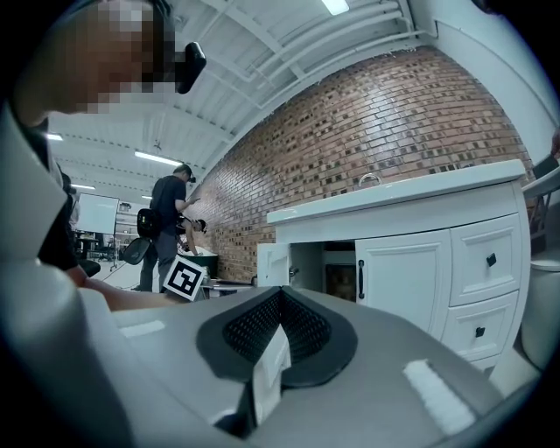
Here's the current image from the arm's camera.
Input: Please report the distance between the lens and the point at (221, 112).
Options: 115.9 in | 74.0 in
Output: 74.0 in
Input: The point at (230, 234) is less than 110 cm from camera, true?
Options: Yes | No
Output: No
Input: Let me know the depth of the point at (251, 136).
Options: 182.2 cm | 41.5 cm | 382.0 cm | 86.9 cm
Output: 182.2 cm
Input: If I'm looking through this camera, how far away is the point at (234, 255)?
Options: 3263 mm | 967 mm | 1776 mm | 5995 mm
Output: 1776 mm
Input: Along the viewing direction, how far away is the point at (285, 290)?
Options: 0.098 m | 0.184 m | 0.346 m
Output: 0.098 m
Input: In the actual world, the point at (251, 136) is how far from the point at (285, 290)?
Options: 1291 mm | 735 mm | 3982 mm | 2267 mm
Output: 2267 mm
